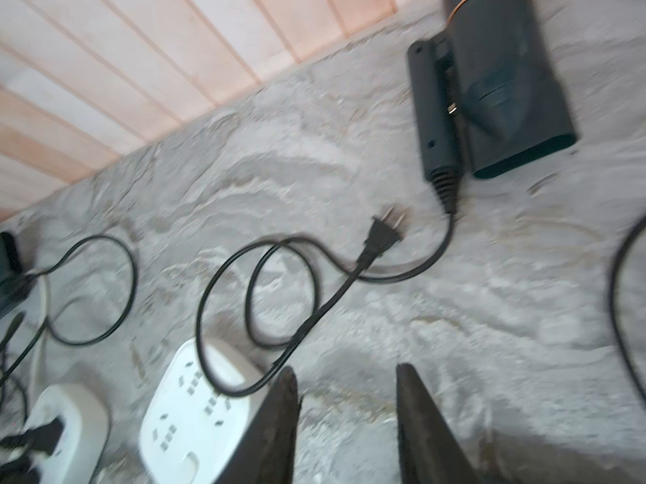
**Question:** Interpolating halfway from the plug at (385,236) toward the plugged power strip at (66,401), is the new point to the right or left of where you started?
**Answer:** left

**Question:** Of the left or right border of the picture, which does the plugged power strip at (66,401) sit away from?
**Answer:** right

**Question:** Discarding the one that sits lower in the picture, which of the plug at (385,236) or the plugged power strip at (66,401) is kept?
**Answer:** the plug

